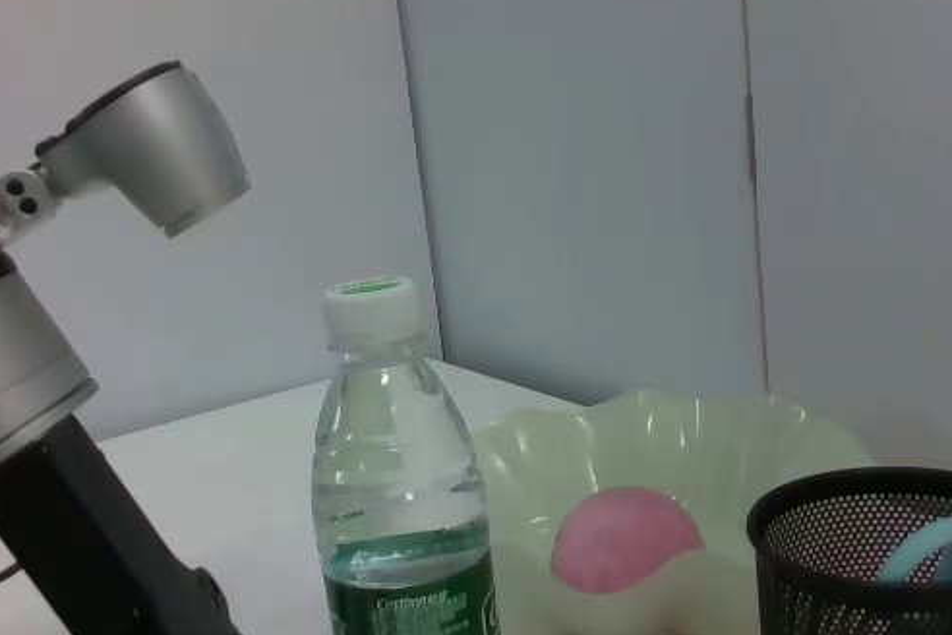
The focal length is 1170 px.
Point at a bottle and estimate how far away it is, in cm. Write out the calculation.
Location: (399, 512)
Edges: (320, 549), (487, 526)
Size in the image = sqrt((487 - 320)**2 + (549 - 526)**2) = 169 px
Physical size ~ 5.7 cm
Depth = focal length * physical size / size in the image = 1170 * 5.7 / 169 = 39.5 cm
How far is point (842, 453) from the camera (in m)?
0.524
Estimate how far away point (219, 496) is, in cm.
72.9
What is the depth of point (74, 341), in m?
0.870
